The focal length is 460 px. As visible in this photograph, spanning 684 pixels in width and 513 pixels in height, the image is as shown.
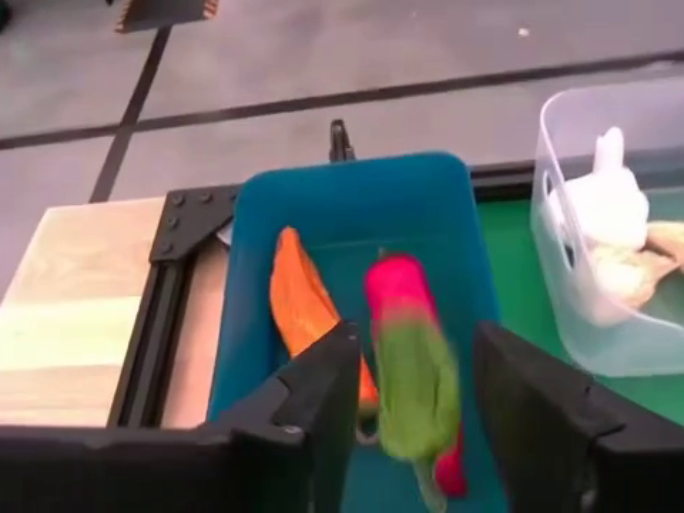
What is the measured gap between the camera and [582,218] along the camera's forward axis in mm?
250

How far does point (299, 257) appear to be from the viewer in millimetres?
278

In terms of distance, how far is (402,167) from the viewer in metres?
0.26

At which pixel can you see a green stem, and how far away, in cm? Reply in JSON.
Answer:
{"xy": [409, 374], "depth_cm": 20.0}

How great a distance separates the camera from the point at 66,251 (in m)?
0.35

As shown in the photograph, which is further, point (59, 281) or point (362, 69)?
point (362, 69)

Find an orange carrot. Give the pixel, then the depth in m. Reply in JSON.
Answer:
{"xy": [304, 302], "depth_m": 0.256}

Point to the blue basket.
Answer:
(472,271)

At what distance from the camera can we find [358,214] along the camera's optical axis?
28.8cm

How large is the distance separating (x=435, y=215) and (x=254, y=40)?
76.24 inches

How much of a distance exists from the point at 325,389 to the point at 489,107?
159.9cm

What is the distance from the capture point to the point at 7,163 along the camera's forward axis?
176.3 cm

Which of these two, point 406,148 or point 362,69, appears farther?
point 362,69

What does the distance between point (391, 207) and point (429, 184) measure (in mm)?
29

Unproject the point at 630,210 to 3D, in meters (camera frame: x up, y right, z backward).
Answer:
(0.025, 0.157, -0.244)

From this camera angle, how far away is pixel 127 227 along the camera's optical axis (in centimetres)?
35.3

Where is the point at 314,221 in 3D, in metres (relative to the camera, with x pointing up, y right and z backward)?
(0.022, -0.017, -0.293)

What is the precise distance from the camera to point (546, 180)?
24.9cm

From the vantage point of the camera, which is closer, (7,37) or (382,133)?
(382,133)

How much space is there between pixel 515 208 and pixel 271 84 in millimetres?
1628
